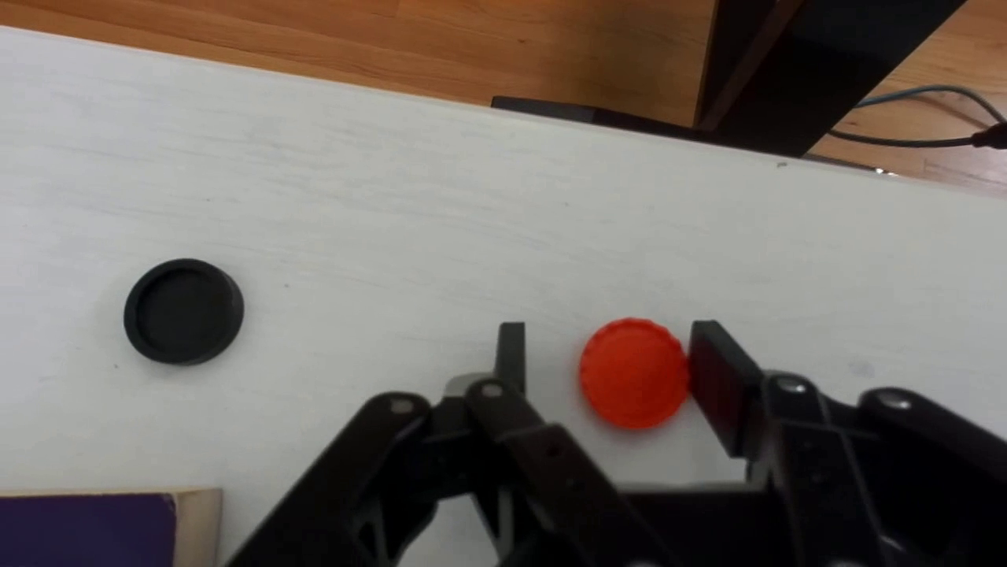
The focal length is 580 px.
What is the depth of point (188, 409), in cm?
16.8
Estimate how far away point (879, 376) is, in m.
0.17
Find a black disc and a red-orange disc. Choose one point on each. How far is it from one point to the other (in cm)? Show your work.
Black disc: at (184, 311), depth ~ 17.0 cm
Red-orange disc: at (633, 374), depth ~ 16.8 cm
Gap in the image plane ~ 13.3 cm
Depth gap = 17.0 - 16.8 = 0.2 cm
Total distance = sqrt(gap in the image plane**2 + depth gap**2) = sqrt(13.3**2 + 0.2**2) = 13.3 cm
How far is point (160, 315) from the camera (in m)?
0.17
